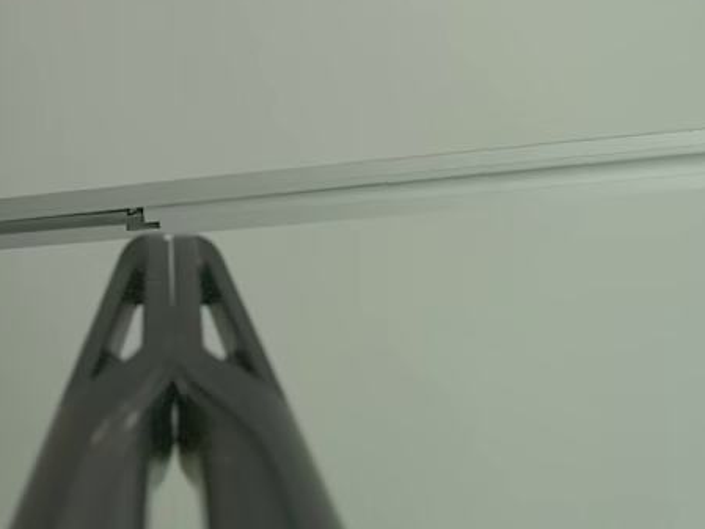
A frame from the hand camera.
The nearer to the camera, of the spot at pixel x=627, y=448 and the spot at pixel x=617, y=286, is the spot at pixel x=617, y=286.
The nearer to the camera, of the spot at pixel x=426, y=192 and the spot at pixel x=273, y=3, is the spot at pixel x=273, y=3.
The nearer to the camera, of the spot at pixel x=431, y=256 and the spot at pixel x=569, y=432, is the spot at pixel x=431, y=256.
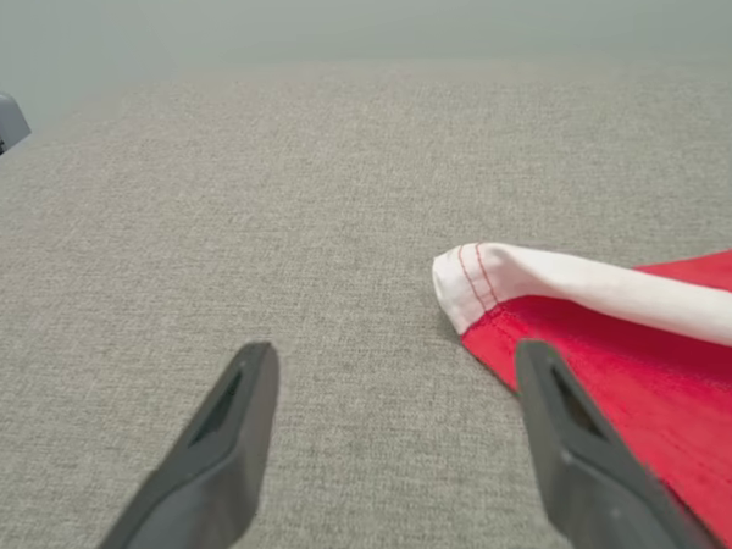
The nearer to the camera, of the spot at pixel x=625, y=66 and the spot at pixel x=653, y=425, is the spot at pixel x=653, y=425.
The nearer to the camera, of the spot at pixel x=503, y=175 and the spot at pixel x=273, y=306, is the spot at pixel x=273, y=306.
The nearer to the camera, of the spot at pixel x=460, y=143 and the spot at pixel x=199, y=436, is the spot at pixel x=199, y=436.
